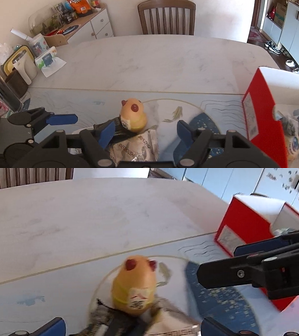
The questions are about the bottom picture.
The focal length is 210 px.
1. What's the minimum gripper opening that fits around the yellow egg-shaped toy at <133, 288>? I need it in m.
0.047
2. Tell me the distance from the viewpoint to the yellow egg-shaped toy at <133, 288>. I need it in m.
0.210
